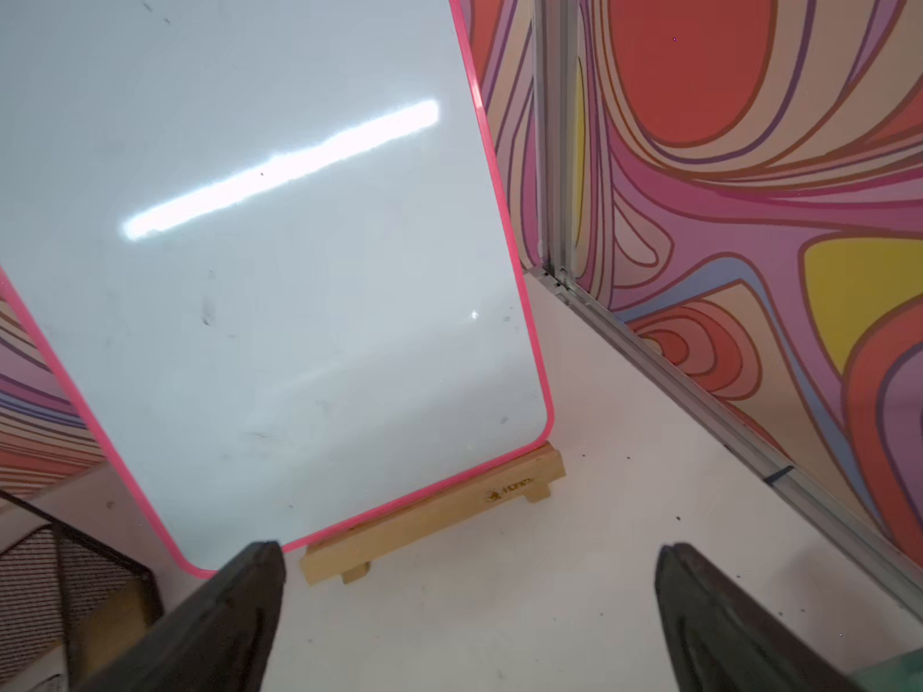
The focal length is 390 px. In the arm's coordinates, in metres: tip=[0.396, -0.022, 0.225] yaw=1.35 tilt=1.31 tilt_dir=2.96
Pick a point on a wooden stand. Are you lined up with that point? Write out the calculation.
Wooden stand: at (439, 515)
Where the gripper would land if lowered straight down: below the picture
Error right in the picture ≈ -0.058 m
Error up in the picture ≈ 0.099 m
Picture right, in the arm's axes = (cos(yaw), sin(yaw)) = (cos(1.35), sin(1.35)) = (0.219, 0.976)
Picture up, in the arm's axes = (-sin(yaw), cos(yaw)) = (-0.976, 0.219)
Move = error right * picture right + error up * picture up = -0.058 * (0.219, 0.976) + 0.099 * (-0.976, 0.219) = (-0.109, -0.035) m
Target = tip + move = (0.396, -0.022) + (-0.109, -0.035) = (0.287, -0.057) m
Distance to move = sqrt((-0.109)^2 + (-0.035)^2) = 0.114 m
Lined up (within 0.02 m)? 0.114 >= 0.02, so no
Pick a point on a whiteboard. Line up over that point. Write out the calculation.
Whiteboard: at (241, 270)
Where the gripper would land if lowered straight down: below the picture
Error right in the picture ≈ -0.147 m
Error up in the picture ≈ 0.165 m
Picture right, in the arm's axes = (cos(yaw), sin(yaw)) = (cos(1.35), sin(1.35)) = (0.219, 0.976)
Picture up, in the arm's axes = (-sin(yaw), cos(yaw)) = (-0.976, 0.219)
Move = error right * picture right + error up * picture up = -0.147 * (0.219, 0.976) + 0.165 * (-0.976, 0.219) = (-0.193, -0.107) m
Target = tip + move = (0.396, -0.022) + (-0.193, -0.107) = (0.203, -0.129) m
Distance to move = sqrt((-0.193)^2 + (-0.107)^2) = 0.221 m
Lined up before moving (within 0.02 m)? 0.221 >= 0.02, so no
